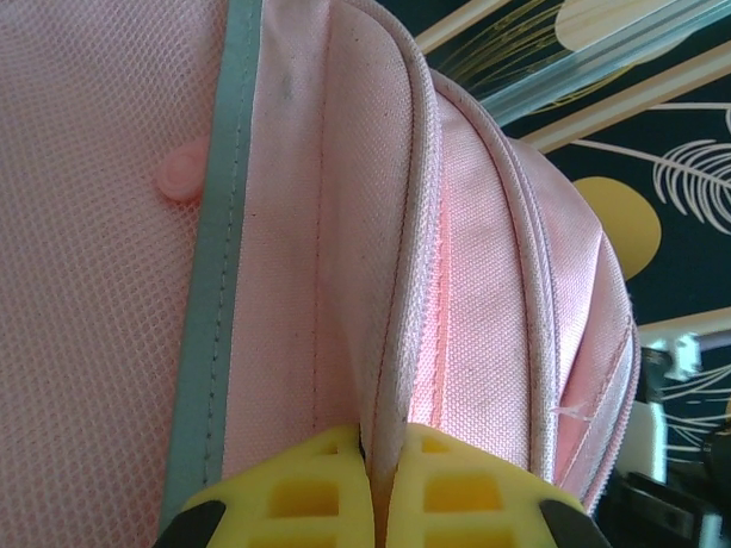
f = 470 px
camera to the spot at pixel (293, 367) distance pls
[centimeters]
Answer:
approximately 10.6 cm
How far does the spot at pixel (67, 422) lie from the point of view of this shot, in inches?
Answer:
approximately 4.1 in
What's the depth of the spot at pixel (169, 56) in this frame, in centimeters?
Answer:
approximately 13.2 cm
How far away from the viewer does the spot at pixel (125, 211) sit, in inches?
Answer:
approximately 4.7 in
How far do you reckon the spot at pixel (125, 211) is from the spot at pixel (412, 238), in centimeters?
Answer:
approximately 7.6 cm
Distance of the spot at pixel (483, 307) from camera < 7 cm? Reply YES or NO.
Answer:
NO
